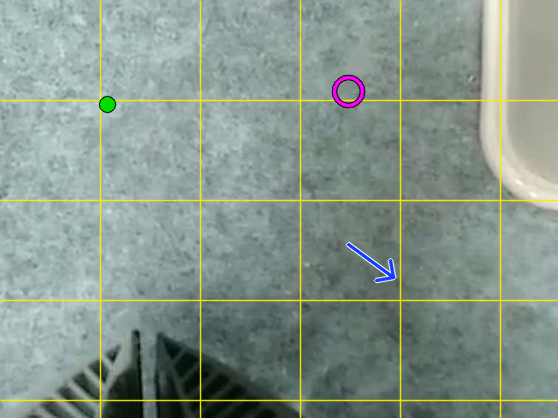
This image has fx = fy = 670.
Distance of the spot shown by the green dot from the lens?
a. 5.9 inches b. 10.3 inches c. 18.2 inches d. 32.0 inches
a
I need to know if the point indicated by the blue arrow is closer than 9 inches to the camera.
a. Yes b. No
a
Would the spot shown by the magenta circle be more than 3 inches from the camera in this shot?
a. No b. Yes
b
